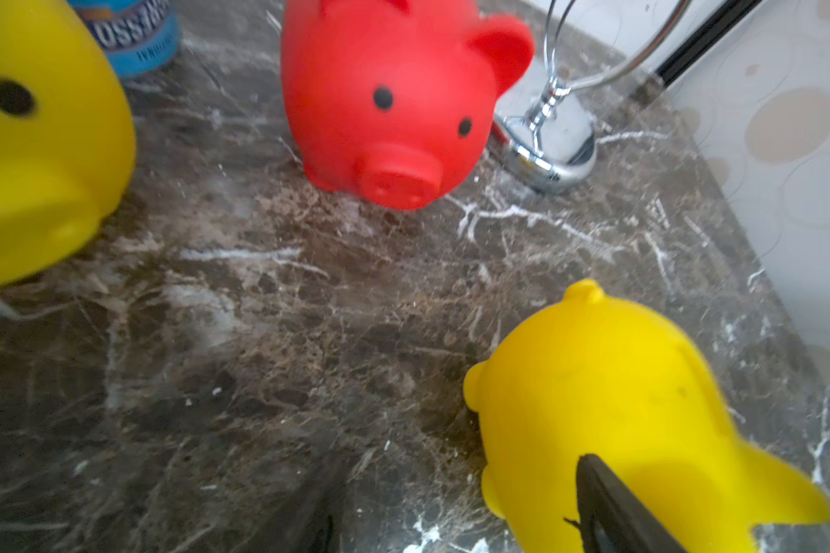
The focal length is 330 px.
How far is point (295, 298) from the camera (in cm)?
15.8
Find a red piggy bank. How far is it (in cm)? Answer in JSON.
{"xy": [399, 73], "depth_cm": 12.0}
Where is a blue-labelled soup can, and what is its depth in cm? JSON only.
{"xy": [135, 29], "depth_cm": 14.5}
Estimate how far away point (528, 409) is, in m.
0.126
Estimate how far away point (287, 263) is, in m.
0.162
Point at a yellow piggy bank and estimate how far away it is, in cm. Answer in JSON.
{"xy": [596, 380], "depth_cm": 11.6}
